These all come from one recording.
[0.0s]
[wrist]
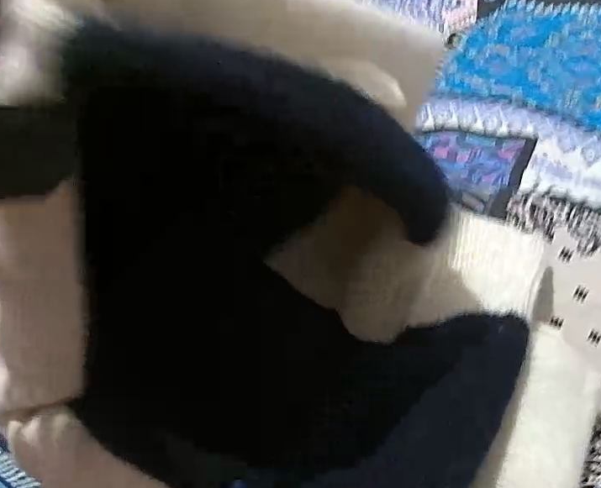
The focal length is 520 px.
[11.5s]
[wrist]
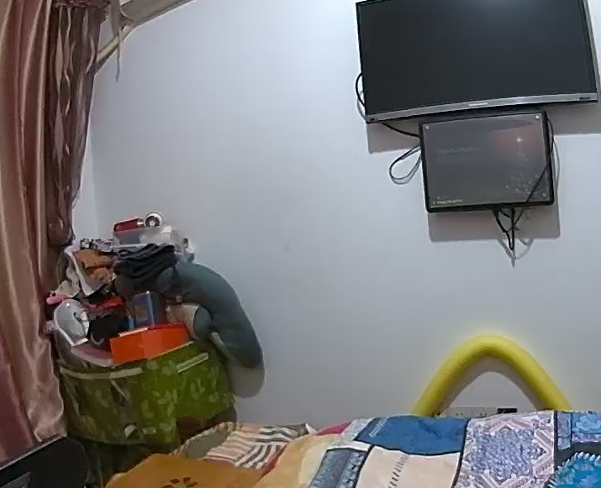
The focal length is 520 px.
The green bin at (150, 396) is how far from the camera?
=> ~1638 millimetres.
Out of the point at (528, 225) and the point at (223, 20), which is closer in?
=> The point at (528, 225).
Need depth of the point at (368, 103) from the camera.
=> ~1652 millimetres.
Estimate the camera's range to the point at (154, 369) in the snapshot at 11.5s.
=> ~1647 millimetres.
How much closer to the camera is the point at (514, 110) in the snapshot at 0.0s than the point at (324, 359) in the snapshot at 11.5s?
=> 1510 millimetres.
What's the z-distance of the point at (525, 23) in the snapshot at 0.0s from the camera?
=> ~487 millimetres.
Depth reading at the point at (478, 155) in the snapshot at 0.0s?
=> ~315 millimetres.
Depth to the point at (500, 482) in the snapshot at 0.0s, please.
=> ~146 millimetres.
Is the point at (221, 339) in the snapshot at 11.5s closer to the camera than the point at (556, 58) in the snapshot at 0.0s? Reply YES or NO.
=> NO.
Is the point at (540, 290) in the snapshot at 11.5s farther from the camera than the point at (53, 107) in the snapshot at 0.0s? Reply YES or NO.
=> YES.
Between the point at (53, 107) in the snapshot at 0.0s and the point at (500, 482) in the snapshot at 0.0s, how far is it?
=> ~164 millimetres.
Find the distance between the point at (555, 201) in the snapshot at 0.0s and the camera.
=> ~252 millimetres.
